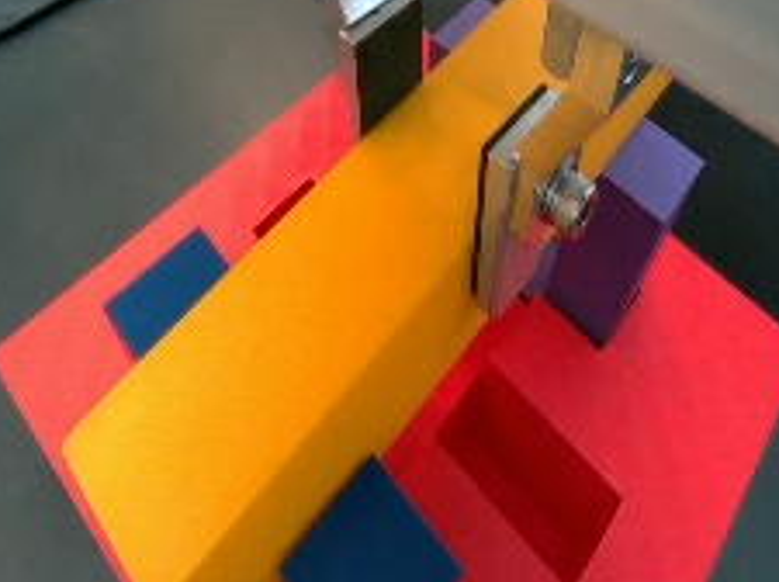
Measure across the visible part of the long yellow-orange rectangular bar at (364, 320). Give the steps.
Actual size ≈ 5.3 cm
Edge pixels: (263, 242), (439, 378)
Size in pixels = √((439 - 263)² + (378 - 242)²) = 222 px
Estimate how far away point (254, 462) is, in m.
0.103
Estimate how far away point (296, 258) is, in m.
0.121
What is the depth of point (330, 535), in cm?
12.6
